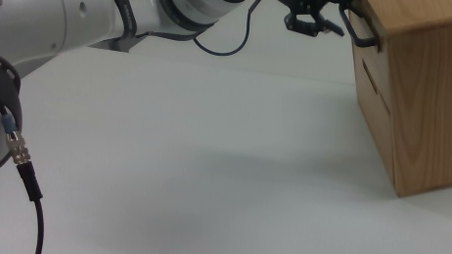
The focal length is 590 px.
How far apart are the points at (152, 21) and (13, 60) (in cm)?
26.5
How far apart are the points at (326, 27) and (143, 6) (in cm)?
32.1
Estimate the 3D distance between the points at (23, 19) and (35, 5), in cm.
1.8
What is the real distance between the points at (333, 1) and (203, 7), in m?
0.251
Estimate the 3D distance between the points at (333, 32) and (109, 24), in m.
0.451
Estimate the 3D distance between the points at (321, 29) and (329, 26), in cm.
1.5
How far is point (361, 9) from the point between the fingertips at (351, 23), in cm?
3.6
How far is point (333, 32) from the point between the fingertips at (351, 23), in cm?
3.8
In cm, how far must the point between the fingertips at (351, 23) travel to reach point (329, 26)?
4.4
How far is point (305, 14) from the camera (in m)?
0.988
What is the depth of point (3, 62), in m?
0.555
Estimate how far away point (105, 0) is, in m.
0.645
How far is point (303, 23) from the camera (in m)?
1.013
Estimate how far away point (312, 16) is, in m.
0.986
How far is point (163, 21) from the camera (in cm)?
84.6
